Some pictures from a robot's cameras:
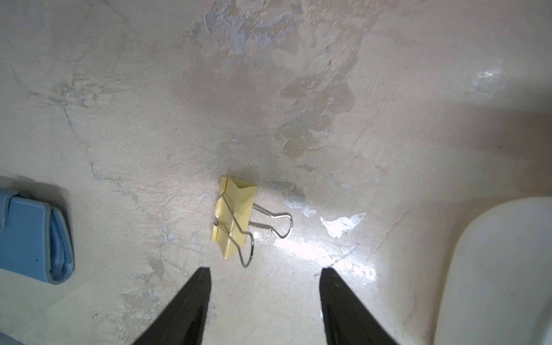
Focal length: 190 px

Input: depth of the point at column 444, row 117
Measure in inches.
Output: The depth is 4.7 inches.
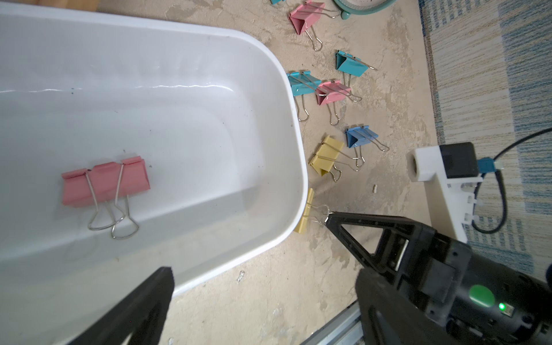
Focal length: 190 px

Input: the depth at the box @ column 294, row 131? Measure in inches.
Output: About 6.9 inches from the camera.
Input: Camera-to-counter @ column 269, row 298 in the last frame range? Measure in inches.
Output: 8.8 inches from the camera.
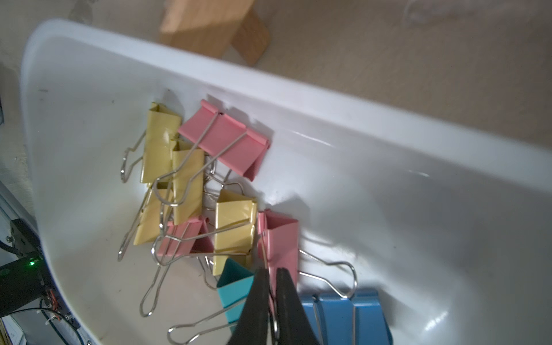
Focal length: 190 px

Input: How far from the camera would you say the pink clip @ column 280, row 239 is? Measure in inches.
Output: It's roughly 4.1 inches from the lens.
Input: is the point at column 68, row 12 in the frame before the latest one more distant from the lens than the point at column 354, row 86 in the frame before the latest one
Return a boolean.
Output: False
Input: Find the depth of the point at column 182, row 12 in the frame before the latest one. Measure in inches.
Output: 7.5 inches.
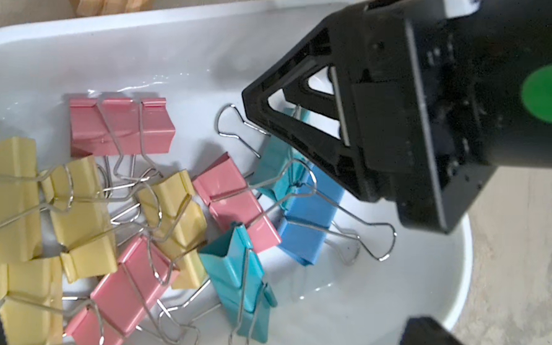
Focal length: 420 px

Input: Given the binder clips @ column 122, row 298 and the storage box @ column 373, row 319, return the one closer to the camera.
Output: Going with the binder clips.
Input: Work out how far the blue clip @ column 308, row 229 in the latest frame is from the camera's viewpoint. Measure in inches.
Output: It's roughly 9.7 inches from the lens.
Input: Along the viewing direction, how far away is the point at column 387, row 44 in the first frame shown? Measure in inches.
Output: That's 4.7 inches.
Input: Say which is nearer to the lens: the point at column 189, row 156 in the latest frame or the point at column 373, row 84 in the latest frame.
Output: I'd say the point at column 373, row 84 in the latest frame.
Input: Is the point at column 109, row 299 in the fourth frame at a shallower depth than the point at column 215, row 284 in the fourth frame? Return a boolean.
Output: True
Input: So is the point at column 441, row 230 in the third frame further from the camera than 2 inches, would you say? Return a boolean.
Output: True
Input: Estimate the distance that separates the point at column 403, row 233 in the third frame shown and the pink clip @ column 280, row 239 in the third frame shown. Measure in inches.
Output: Close to 2.5 inches.
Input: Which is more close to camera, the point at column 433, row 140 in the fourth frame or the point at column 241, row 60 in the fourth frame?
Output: Going with the point at column 433, row 140 in the fourth frame.
